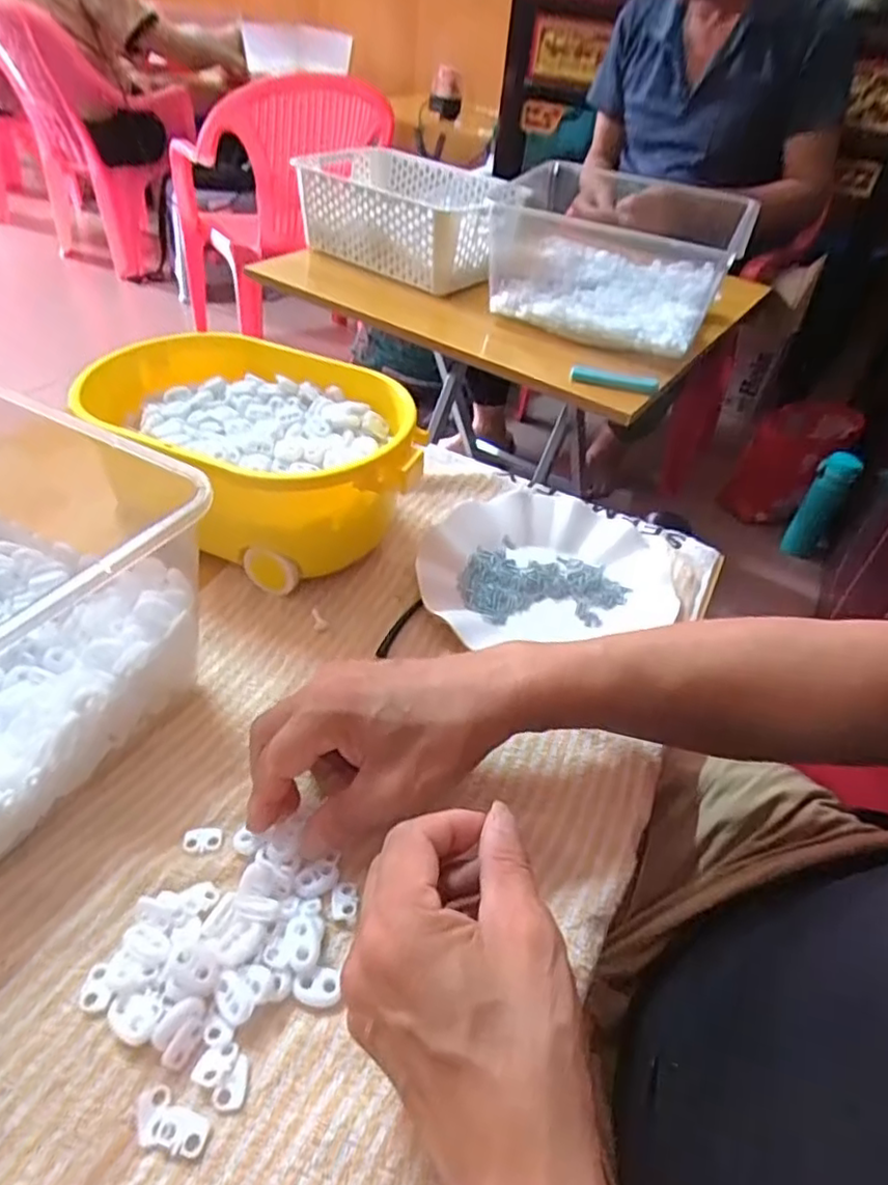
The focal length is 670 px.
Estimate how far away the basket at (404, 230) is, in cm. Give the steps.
Edges: (297, 183), (489, 243)
Physical span ≈ 29.1 cm
Span in pixels = √((489 - 297)² + (243 - 183)²) = 201 px
Distance = focal length · physical span / span in pixels = 670 · 29.1 / 201 = 97.0 cm
